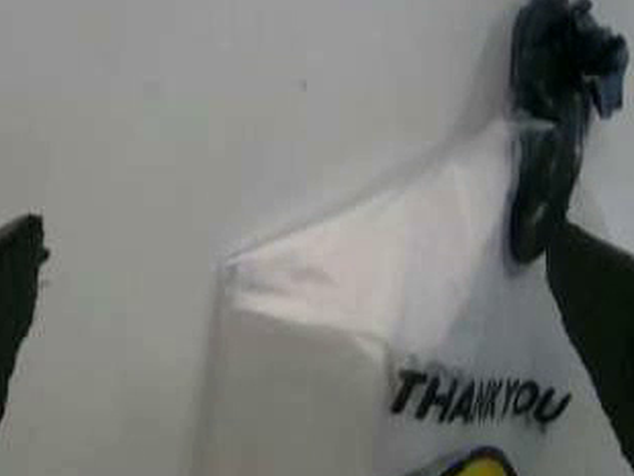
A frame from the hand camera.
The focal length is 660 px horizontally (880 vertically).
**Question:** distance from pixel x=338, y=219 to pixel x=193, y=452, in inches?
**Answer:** 4.8

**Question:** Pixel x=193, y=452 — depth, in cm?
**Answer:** 34.9

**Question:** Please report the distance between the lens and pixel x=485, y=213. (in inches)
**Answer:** 13.6

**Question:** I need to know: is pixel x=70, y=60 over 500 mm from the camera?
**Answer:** No

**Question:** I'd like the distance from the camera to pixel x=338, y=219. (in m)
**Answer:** 0.353

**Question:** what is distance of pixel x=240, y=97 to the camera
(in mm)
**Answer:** 319

